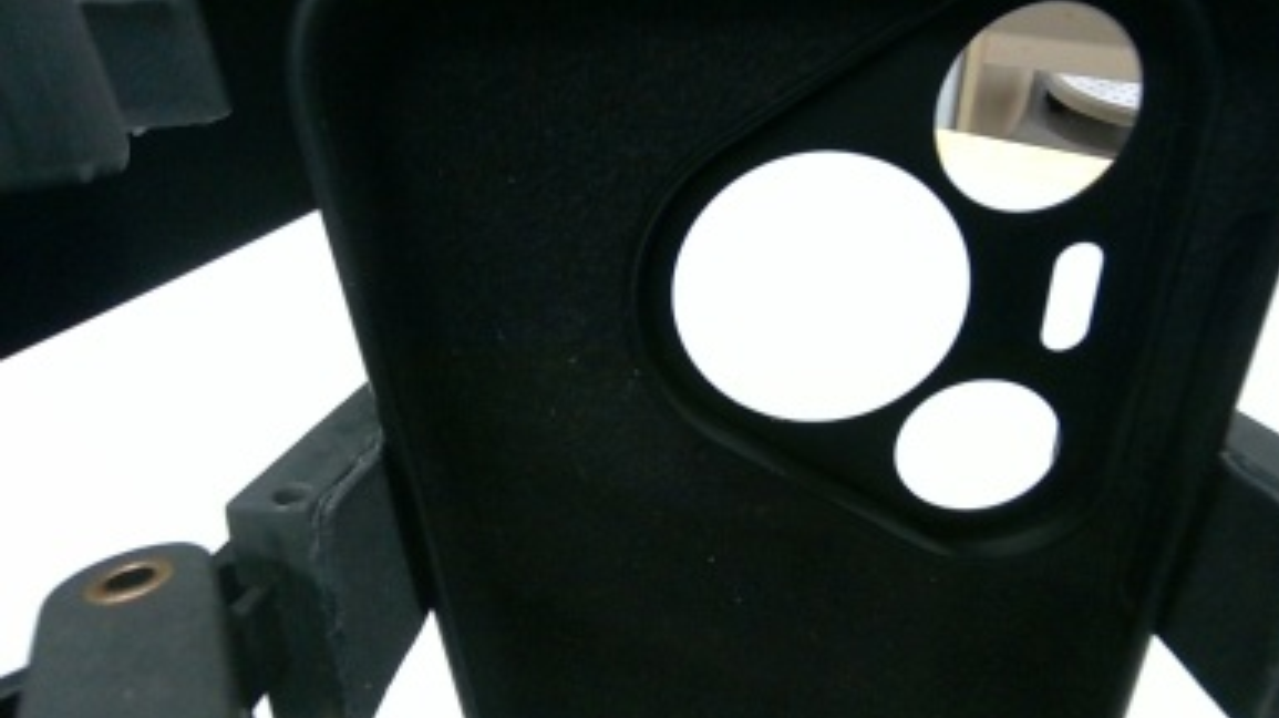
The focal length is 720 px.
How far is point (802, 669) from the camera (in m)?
0.082
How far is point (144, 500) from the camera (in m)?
0.260
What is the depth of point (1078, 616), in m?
0.078
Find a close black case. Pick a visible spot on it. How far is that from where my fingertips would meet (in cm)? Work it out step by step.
Where the fingertips would meet: at (759, 383), depth ≈ 11.2 cm
Close black case: at (705, 583), depth ≈ 7.8 cm
Ahead = object depth - fingertip depth = 7.8 - 11.2 = -3.4 cm
Right of the fingertips ≈ -0.8 cm
Down from the fingertips ≈ 2.0 cm
Distance = sqrt(ahead^2 + right^2 + down^2) = sqrt((-3.4)^2 + (-0.8)^2 + 2.0^2) = 4.0 cm
